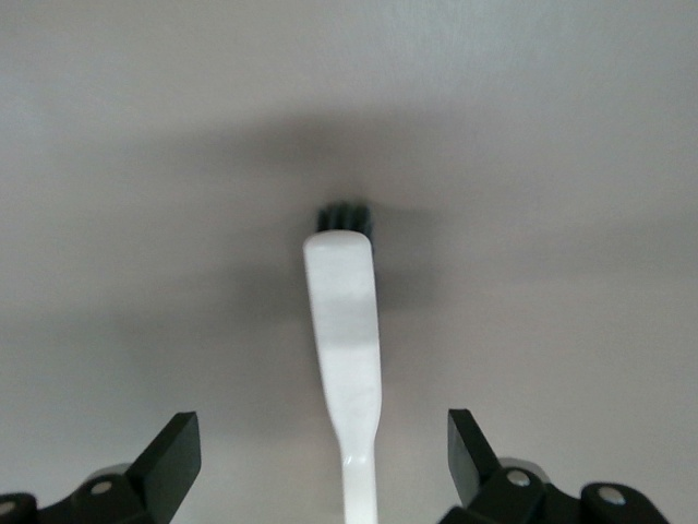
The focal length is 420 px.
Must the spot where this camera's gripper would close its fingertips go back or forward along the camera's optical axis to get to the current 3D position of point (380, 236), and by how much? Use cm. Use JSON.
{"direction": "forward", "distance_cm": 12.3}

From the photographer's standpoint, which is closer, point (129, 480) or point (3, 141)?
point (129, 480)

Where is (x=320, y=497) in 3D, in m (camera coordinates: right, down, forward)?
(-0.030, 0.218, 0.391)

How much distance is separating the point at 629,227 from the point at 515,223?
0.243 feet

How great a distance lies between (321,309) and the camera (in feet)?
0.867

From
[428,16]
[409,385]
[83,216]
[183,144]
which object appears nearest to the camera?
[428,16]

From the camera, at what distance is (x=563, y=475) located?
36.3 centimetres

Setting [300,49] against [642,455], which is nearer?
[300,49]

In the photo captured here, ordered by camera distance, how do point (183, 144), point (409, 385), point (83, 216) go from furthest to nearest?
1. point (409, 385)
2. point (83, 216)
3. point (183, 144)

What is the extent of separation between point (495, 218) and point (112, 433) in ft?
1.222

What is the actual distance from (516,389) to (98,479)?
30.0 cm

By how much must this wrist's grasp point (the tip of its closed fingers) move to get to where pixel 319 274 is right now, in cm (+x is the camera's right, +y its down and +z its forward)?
(-0.9, -5.3, 9.1)

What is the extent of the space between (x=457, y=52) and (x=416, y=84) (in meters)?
0.028

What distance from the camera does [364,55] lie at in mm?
242

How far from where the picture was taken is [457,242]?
28.5 centimetres

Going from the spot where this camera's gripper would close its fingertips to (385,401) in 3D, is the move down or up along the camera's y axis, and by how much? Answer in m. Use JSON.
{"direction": "down", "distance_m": 0.052}

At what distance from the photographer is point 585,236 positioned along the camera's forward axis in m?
0.277

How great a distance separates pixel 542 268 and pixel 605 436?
0.552ft

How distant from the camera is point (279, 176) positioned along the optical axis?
27.4 centimetres

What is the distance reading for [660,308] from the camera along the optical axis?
0.295 m

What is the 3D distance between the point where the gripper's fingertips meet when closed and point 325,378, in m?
0.122

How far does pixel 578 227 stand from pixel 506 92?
10.1 centimetres

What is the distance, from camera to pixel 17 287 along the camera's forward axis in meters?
0.321

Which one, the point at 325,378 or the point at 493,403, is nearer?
the point at 325,378

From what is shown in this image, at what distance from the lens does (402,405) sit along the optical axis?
0.343 meters

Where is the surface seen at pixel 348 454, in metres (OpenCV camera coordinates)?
(-0.002, 0.137, 0.301)

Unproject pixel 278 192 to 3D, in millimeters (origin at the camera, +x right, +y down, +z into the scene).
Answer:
(-48, -47, 279)
